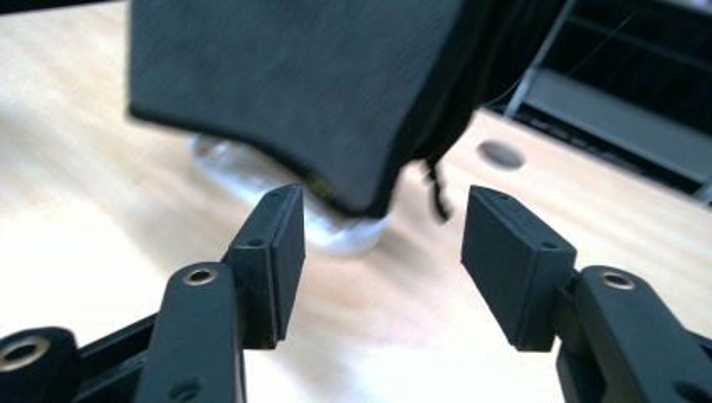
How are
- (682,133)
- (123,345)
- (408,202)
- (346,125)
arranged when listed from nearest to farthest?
(123,345), (346,125), (408,202), (682,133)

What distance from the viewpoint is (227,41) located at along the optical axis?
0.191 metres

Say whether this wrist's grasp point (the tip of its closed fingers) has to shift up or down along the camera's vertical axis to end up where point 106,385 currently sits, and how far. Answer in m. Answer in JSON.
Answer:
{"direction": "down", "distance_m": 0.023}

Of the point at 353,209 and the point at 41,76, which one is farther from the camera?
the point at 41,76

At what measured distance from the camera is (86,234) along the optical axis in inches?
8.99

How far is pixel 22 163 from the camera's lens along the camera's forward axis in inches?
10.30

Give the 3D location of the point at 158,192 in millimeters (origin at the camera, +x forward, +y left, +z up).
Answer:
(264, 143, 6)

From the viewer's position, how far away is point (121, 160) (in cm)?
28.1

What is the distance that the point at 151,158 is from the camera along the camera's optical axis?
288 mm

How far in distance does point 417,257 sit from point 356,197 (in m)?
0.074

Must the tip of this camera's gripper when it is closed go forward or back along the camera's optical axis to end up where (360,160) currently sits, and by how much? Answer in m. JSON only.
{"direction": "forward", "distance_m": 0.095}

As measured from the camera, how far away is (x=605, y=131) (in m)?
1.402

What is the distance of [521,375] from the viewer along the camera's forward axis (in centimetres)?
21.0

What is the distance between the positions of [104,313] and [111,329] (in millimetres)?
12

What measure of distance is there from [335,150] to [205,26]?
0.305 ft

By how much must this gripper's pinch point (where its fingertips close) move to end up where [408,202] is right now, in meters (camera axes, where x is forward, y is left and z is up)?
(0.194, -0.036, 0.006)

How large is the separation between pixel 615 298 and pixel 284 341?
0.174m

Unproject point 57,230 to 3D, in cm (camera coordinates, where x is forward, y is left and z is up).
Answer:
(22.7, 18.6, -1.9)

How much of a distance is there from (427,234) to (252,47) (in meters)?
0.178

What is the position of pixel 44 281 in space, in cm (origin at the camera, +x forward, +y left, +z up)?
(20.2, 17.4, -4.5)

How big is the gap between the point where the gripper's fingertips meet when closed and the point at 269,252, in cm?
4.8

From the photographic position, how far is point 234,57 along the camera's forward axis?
0.195 meters

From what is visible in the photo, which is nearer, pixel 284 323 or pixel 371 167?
pixel 284 323

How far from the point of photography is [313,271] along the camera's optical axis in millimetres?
238

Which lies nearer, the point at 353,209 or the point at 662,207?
the point at 353,209

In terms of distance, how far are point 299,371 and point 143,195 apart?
0.554 ft

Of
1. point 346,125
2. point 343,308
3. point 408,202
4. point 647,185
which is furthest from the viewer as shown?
point 647,185
